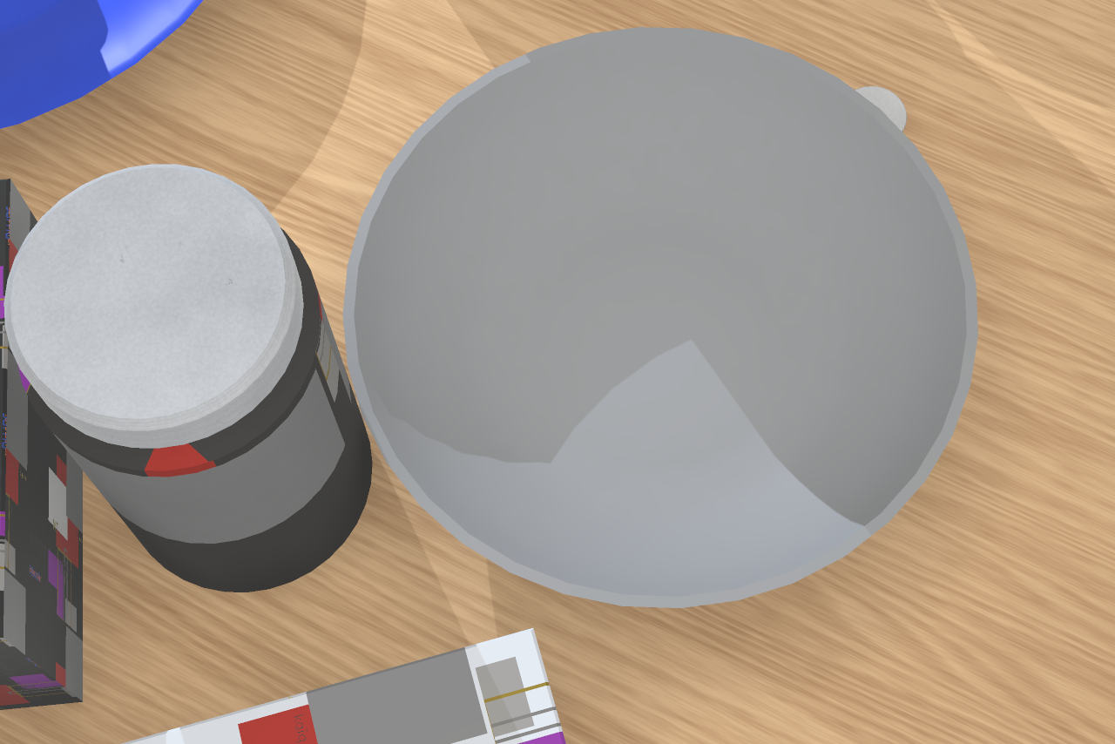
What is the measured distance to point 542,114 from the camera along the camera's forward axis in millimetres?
540

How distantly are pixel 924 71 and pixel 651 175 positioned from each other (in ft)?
0.30

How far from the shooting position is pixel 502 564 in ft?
1.56

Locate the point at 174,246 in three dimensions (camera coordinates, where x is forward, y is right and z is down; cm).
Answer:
(41.1, -8.3, -2.7)

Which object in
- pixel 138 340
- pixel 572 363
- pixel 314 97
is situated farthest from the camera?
pixel 314 97

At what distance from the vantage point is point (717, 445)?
521 mm

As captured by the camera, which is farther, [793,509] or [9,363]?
[793,509]

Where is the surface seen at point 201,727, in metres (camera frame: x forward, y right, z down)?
(0.463, -0.087, 0.087)

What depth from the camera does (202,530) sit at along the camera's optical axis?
1.492 feet

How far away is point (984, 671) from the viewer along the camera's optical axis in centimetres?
50.0

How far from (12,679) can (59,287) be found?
0.12 metres

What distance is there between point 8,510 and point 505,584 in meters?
0.14

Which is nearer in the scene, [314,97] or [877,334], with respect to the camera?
[877,334]

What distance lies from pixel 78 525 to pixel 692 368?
6.88 inches

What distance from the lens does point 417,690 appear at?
0.47 meters

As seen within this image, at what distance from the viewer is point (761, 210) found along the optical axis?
1.786 ft

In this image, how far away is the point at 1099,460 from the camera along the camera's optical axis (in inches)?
20.51

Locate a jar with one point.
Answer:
(192, 374)
